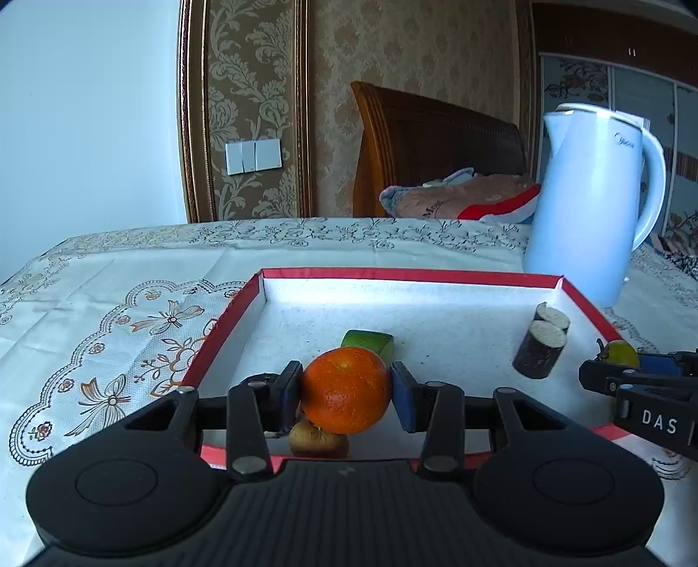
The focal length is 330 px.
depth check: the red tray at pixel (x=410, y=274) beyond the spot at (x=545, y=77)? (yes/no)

no

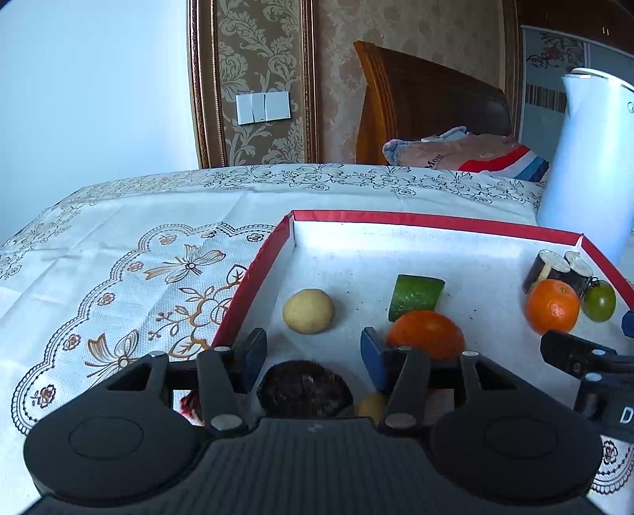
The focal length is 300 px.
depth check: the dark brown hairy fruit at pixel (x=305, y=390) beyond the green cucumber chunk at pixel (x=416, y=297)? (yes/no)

no

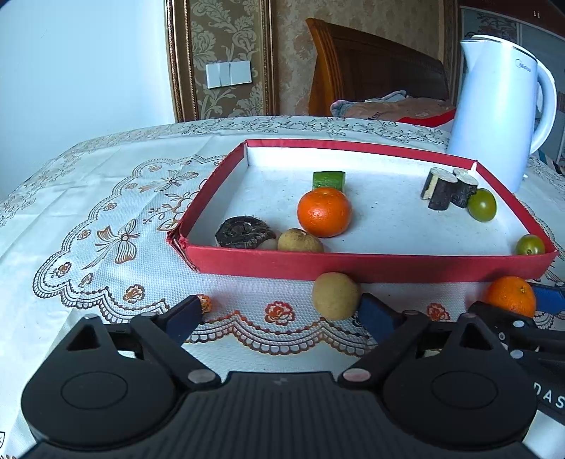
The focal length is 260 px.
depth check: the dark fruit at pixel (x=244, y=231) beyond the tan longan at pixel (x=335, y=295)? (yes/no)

yes

